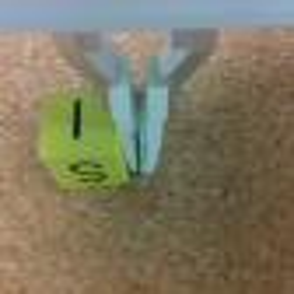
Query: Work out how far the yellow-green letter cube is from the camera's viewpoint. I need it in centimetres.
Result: 23.1cm.
